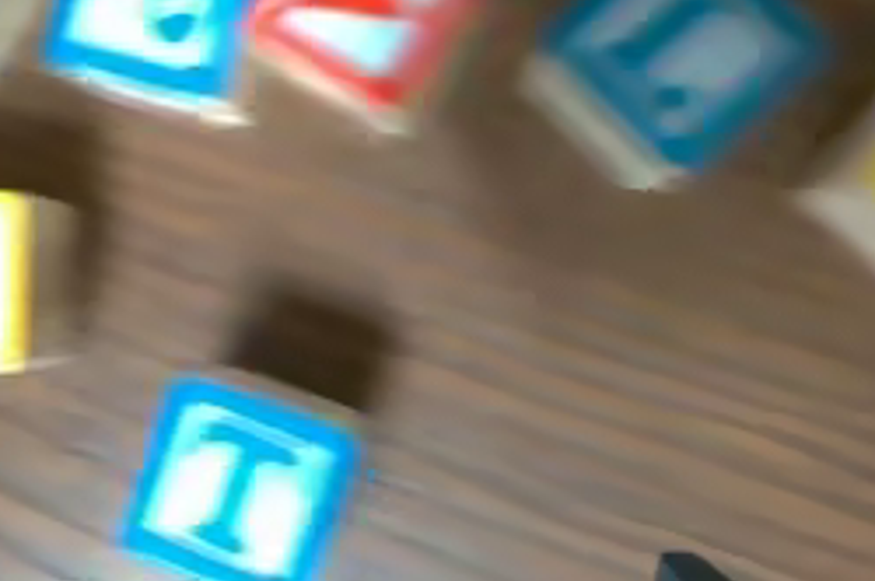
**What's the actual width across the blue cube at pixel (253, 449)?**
3.3 centimetres.

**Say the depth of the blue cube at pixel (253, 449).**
18.2 centimetres.

